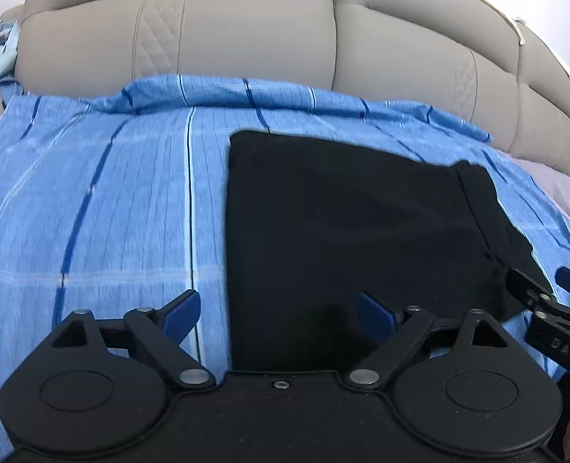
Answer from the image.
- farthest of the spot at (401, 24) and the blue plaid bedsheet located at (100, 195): the spot at (401, 24)
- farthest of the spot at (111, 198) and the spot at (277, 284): the spot at (111, 198)
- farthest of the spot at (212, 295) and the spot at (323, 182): the spot at (323, 182)
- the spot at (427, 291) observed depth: 20 centimetres
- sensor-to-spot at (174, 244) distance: 22 centimetres
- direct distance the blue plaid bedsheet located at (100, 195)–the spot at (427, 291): 31 centimetres
